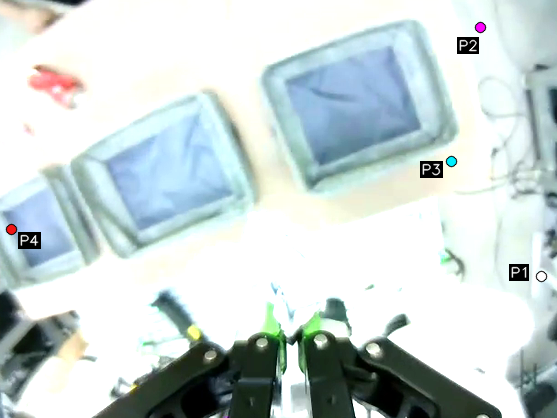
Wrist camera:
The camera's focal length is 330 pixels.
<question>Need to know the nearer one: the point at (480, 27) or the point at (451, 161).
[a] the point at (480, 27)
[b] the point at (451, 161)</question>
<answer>[b]</answer>
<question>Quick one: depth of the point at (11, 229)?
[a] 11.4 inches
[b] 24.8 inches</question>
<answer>[b]</answer>
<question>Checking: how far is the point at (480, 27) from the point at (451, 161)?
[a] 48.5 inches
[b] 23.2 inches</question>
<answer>[a]</answer>
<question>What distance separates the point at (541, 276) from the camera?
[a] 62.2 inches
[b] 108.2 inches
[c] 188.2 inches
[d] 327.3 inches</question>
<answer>[a]</answer>
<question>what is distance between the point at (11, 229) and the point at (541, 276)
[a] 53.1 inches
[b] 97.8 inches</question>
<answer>[b]</answer>
